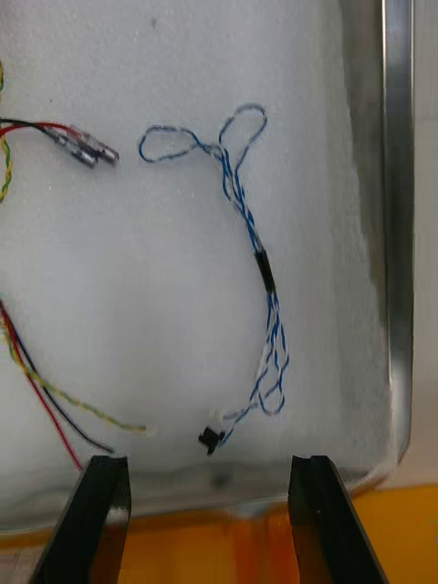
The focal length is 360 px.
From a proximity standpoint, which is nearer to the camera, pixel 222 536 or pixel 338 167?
pixel 338 167

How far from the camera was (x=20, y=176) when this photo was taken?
155 mm

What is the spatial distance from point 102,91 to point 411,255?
142mm

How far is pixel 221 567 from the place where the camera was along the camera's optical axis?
0.182m

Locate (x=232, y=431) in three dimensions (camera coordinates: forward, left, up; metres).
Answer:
(0.190, -0.011, -0.074)

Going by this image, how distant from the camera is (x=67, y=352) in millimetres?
177

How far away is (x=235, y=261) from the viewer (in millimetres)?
168

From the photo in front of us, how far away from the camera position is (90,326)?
17.3cm

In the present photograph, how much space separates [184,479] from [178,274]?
10.9cm

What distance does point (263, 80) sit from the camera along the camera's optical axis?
0.148 meters

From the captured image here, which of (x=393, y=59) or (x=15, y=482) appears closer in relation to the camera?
(x=393, y=59)

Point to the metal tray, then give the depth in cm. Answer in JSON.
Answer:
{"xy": [398, 227], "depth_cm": 14.0}

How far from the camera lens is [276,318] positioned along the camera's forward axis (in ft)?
0.575

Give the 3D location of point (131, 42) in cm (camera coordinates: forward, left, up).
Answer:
(14.3, 3.2, 10.0)

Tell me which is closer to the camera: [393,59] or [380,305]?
[393,59]

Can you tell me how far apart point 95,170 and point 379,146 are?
116mm

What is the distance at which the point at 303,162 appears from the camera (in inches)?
6.19

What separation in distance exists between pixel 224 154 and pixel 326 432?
0.151 metres
